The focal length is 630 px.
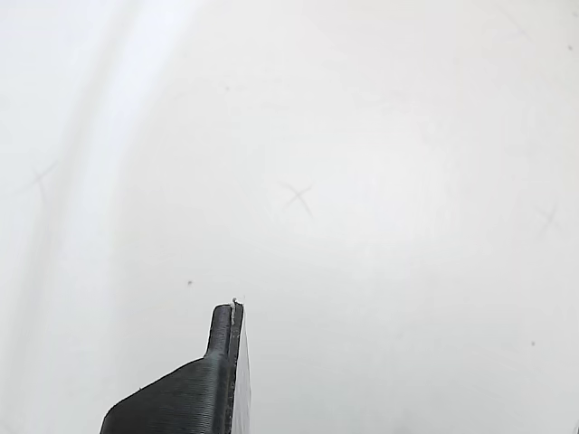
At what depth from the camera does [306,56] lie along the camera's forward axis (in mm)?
277

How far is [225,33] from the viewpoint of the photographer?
279 mm

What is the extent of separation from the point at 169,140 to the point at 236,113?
31 mm

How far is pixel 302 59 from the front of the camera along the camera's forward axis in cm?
27.7

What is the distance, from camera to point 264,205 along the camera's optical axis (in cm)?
24.7

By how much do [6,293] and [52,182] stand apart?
5.2 centimetres

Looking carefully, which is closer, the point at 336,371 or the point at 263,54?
the point at 336,371

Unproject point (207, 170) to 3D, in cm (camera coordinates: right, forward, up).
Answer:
(-4.0, 25.0, 2.0)

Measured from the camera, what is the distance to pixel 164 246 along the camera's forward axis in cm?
23.6

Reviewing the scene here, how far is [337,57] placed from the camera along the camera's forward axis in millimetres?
279

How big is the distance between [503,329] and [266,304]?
9.4cm

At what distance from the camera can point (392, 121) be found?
0.878ft

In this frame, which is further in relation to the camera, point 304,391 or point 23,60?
point 23,60

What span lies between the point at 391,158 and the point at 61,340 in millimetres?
154

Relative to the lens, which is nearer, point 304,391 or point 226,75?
point 304,391

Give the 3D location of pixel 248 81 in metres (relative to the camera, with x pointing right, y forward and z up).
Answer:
(-0.026, 0.269, 0.061)

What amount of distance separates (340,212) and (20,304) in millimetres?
135

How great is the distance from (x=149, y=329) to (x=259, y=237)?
0.183 ft

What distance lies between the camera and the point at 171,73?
26.8cm

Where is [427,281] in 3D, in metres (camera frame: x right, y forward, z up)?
(0.047, 0.240, -0.024)

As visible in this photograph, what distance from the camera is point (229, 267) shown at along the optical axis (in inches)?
9.26
